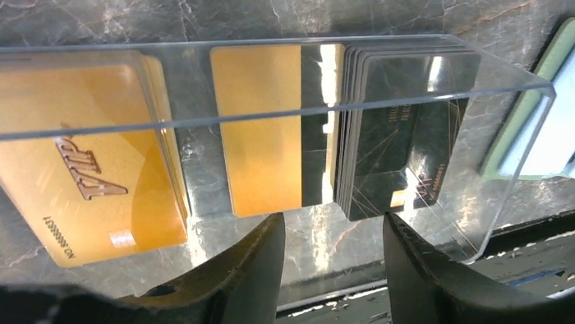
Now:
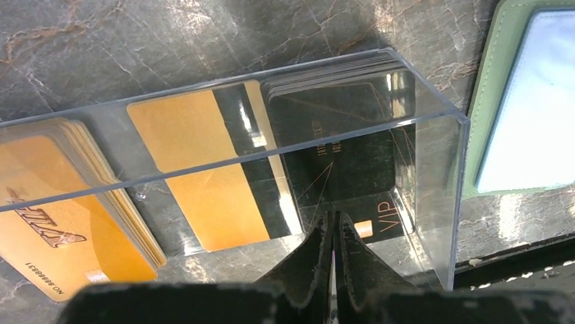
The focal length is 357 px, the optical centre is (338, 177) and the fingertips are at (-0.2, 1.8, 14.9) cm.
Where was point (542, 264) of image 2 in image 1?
[512, 245]
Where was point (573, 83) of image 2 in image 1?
out of view
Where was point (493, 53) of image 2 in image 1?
[549, 60]
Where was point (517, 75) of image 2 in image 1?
[559, 80]
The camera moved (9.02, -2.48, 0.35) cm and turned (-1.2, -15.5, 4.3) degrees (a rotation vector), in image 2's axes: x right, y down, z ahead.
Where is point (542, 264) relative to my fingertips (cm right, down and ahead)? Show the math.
In image 1: (512, 245)
Lens distortion: small
With the camera's turn undone = (512, 245) rotated by (1.2, 15.5, -4.3) degrees = (658, 230)
Parallax in x = 658 − 542 = 116 px
Pixels from centre = 658 − 338 = 320 px
Depth = (focal length × move right − pixels from centre × move ahead) ÷ parallax = (357 × 9.02 − 320 × 0.35) ÷ 116 = (3220.14 − 112) ÷ 116 = 3108.14 ÷ 116 = 26.8 cm
Right of the camera ≈ 15.5 cm
Down from the camera ≈ 6.6 cm
Offset = (right, down, depth) − fingertips = (15.5, 6.6, 26.8) − (-0.2, 1.8, 14.9) = (15.7, 4.8, 11.9) cm
If I closed now, would that point be between the fingertips? no
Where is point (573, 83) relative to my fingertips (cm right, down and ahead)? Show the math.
In image 1: out of view, so can't triangulate
Depth by eye ≈ 16.0 cm
Right of the camera ≈ 10.7 cm
Down from the camera ≈ -4.3 cm
Offset = (right, down, depth) − fingertips = (10.7, -4.3, 16.0) − (-0.2, 1.8, 14.9) = (10.9, -6.1, 1.1) cm
If I closed now, would that point be between the fingertips? no
